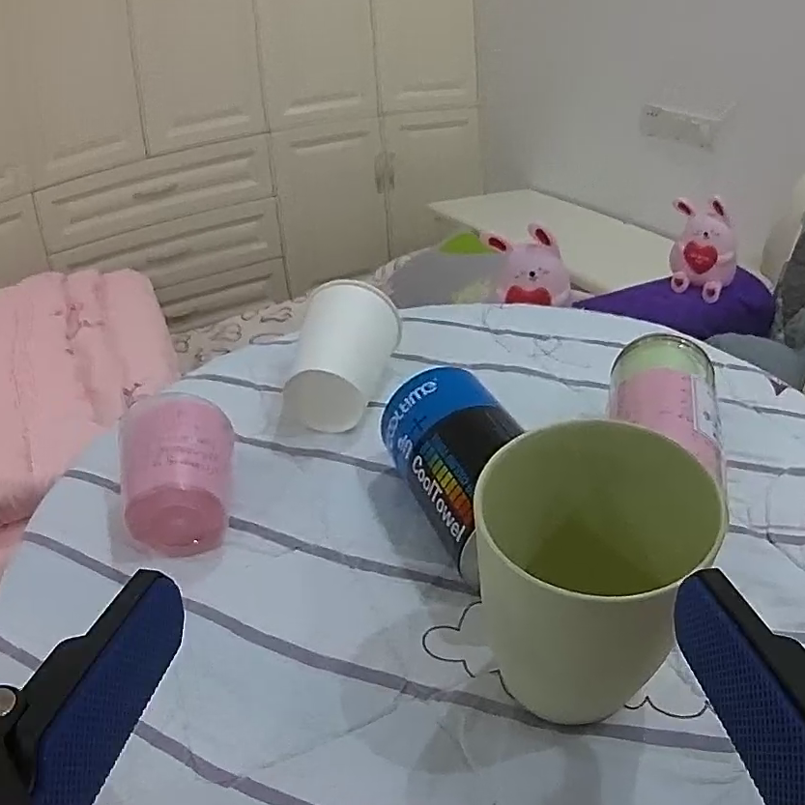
Suppose the arm on whichever side of the frame is closer handles the pale green cup at 595,519. Is that the left-side arm? No
In standard pixel coordinates, does the white paper cup at 349,336 have a smaller x-coordinate than the pink cup at 177,441? No
If an object at the centre and the pink cup at 177,441 were listed from right to left, would the pink cup at 177,441 be listed before or after the centre object? After
Is the pale green cup at 595,519 closer to the right or left edge of the photo? Right
